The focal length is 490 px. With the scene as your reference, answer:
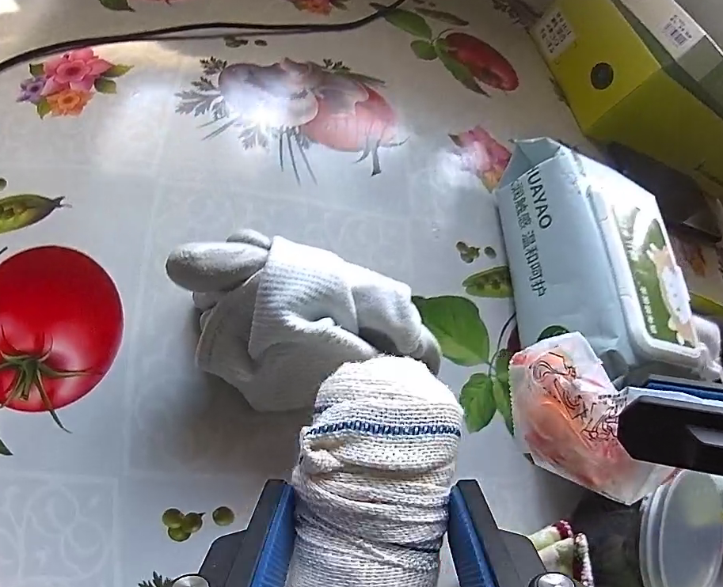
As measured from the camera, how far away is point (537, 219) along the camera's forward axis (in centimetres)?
23.6

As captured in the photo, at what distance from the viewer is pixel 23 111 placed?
0.614 ft

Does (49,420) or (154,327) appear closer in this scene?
(49,420)

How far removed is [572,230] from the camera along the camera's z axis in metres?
0.217

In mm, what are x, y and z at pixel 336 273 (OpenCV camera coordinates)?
(-8, -7, 158)

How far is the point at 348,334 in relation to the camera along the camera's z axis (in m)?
0.155

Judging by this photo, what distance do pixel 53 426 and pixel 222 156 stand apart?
0.460ft

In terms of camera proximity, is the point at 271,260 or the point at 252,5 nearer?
the point at 271,260

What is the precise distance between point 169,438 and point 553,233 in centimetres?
19.5

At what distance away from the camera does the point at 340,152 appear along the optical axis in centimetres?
24.8

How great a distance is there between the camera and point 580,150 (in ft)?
1.172

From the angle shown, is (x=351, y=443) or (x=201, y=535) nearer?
(x=351, y=443)

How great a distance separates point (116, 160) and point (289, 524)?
0.177 metres

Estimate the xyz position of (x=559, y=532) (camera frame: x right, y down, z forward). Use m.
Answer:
(0.083, 0.096, 0.171)

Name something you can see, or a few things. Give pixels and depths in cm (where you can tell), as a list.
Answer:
- tomato-print tablecloth (52,487): 13.7 cm
- black cable (154,36)
- grey knit glove (290,313): 14.7 cm
- clear tub (683,543)
- rolled white woven cloth (378,472): 10.4 cm
- packet (560,410): 13.3 cm

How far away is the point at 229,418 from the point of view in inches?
6.81

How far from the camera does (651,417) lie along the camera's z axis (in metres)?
0.115

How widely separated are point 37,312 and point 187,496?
9.2 centimetres
